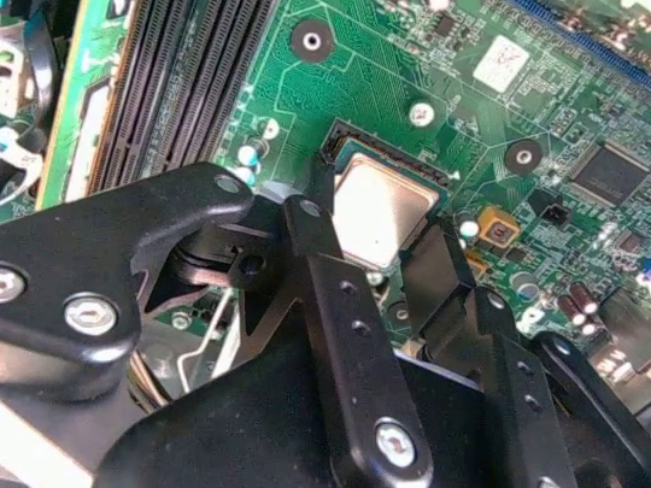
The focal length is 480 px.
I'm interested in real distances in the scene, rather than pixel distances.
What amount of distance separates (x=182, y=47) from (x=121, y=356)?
0.10 m

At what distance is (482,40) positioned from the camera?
131 millimetres

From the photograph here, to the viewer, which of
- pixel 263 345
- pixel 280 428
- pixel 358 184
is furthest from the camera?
pixel 358 184

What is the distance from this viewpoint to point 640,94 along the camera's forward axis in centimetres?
13.7

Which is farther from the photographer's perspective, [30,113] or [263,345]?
[30,113]

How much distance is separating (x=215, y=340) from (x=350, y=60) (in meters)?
0.11

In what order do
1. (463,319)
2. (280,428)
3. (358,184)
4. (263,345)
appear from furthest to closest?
(358,184) > (463,319) > (263,345) > (280,428)

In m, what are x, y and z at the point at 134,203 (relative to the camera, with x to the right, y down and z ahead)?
(-0.034, -0.007, 0.086)

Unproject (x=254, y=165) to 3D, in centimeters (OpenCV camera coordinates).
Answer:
(-2.3, -2.5, 15.5)

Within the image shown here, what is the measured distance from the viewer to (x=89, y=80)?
0.379ft

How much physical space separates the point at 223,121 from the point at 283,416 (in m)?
0.10

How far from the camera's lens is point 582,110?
0.462 feet

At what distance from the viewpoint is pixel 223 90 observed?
13.8 cm

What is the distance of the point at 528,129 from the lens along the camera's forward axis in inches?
5.70

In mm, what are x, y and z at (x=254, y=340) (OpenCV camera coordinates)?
(-15, 20, 101)

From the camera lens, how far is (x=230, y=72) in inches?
5.30

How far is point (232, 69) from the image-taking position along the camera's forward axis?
134 millimetres

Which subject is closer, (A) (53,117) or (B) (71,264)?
(B) (71,264)

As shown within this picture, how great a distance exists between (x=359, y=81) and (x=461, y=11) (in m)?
0.03

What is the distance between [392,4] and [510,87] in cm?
4.2

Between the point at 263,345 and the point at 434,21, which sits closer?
the point at 263,345

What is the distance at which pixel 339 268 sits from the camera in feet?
0.30
